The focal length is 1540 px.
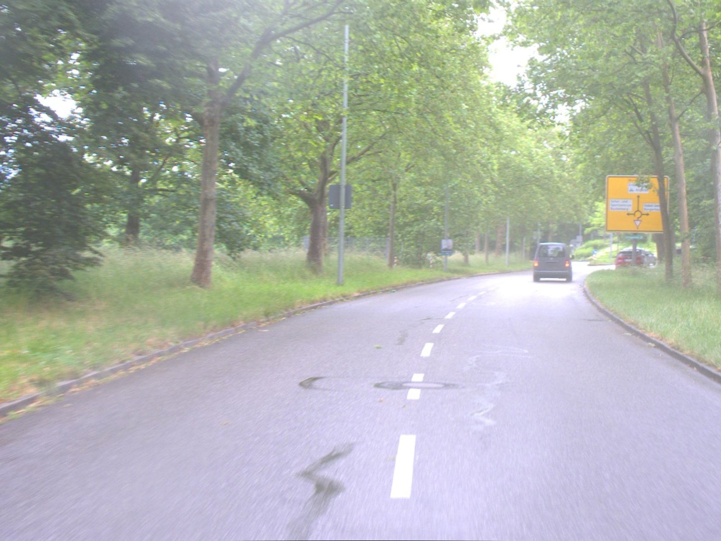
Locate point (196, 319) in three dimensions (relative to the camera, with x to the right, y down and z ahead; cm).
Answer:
(-246, 73, 2316)

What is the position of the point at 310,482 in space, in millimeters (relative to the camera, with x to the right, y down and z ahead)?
(-309, 1301, 9557)

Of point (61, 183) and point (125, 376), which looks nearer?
point (125, 376)

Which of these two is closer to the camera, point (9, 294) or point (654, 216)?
point (9, 294)

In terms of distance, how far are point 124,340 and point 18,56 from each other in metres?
7.79

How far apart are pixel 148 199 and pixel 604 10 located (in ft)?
54.4

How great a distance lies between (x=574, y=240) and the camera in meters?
69.3

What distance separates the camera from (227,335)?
2398cm

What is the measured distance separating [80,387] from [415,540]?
8.58 metres

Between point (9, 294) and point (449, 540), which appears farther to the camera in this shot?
point (9, 294)

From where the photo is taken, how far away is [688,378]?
18.5 meters

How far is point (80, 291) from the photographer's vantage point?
27539 millimetres

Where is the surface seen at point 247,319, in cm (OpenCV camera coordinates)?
(-199, 86, 2713)

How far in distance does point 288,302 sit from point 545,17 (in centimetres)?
1154

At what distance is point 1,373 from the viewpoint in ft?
46.7

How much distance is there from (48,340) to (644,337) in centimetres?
1182

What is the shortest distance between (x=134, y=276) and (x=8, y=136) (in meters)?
5.07

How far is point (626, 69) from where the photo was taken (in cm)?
4782

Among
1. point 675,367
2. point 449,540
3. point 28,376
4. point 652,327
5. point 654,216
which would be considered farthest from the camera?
point 654,216

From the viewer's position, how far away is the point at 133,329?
20481 millimetres

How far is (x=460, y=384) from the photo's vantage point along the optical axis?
16617 mm

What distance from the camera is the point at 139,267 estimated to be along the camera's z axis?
34090mm

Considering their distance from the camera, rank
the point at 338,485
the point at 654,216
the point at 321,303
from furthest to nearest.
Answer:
the point at 654,216 → the point at 321,303 → the point at 338,485
